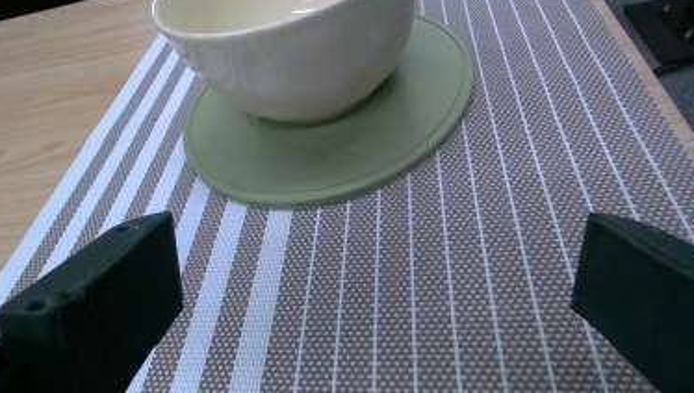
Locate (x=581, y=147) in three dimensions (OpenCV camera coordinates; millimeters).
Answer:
(94, -20, 162)

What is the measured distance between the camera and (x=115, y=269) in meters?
0.067

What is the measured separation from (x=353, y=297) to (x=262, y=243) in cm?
4.8

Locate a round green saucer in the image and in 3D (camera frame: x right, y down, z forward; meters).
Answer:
(386, 152), at (0.018, -0.019, 0.179)

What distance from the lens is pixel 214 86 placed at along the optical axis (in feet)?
0.572

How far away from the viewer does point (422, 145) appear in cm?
17.7

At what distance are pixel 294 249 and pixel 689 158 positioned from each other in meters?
0.152

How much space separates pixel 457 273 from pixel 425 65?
11.9 centimetres

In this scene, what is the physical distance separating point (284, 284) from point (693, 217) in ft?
0.468

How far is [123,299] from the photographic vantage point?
6.9cm

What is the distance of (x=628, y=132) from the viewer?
0.162m

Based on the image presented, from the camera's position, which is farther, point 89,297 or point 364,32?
point 364,32

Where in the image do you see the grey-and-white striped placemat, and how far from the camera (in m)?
(468, 284), 0.138 m

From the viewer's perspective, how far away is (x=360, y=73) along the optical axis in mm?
167

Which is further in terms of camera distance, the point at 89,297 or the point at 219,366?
the point at 219,366

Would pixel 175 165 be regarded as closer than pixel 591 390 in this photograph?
No

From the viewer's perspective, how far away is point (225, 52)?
0.479 feet

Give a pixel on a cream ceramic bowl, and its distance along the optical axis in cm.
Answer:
[288,41], 14.0 cm

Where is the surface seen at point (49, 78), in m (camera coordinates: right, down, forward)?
(-0.248, -0.098, 0.331)

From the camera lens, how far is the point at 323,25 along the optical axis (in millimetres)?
138
